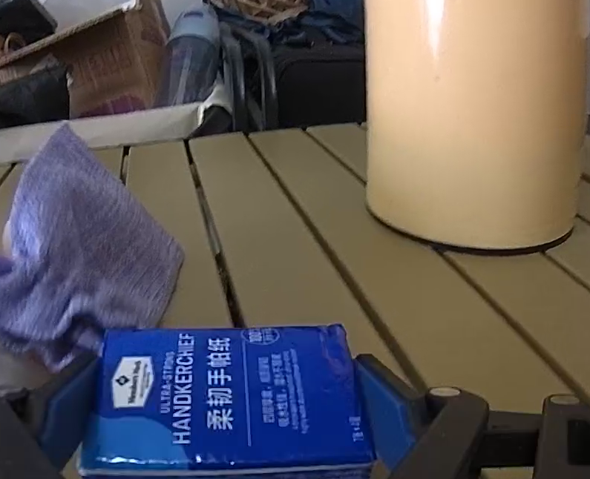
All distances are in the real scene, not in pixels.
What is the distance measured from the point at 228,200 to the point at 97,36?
41.6 cm

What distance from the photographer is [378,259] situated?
299 millimetres

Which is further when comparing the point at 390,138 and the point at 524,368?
the point at 390,138

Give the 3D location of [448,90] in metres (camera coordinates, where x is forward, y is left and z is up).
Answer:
(0.274, -0.081, 0.077)

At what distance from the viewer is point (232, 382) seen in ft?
0.399

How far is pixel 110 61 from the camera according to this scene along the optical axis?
0.655m

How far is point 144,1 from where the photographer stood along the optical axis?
707mm

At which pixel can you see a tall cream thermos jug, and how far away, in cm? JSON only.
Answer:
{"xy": [472, 26], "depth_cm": 25.4}

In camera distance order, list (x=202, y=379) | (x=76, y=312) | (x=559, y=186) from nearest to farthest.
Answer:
(x=202, y=379)
(x=76, y=312)
(x=559, y=186)

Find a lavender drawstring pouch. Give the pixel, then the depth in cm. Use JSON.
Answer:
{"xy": [86, 248], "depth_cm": 20.4}

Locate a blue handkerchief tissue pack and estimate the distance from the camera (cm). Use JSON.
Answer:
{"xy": [227, 397], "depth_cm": 11.8}

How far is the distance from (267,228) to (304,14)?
682 mm

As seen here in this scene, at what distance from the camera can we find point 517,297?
0.257 meters

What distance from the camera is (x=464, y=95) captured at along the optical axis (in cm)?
27.0

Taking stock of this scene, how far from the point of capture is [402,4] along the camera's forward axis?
27.3 centimetres

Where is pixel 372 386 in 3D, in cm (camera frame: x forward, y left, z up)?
(11.7, -1.7, -3.2)

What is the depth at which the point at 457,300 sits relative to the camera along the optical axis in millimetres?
259

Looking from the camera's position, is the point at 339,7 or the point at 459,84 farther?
the point at 339,7

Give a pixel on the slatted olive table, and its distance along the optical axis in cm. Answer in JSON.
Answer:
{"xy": [487, 330], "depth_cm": 23.4}

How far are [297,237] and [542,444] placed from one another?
258 millimetres

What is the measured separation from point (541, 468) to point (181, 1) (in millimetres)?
1089
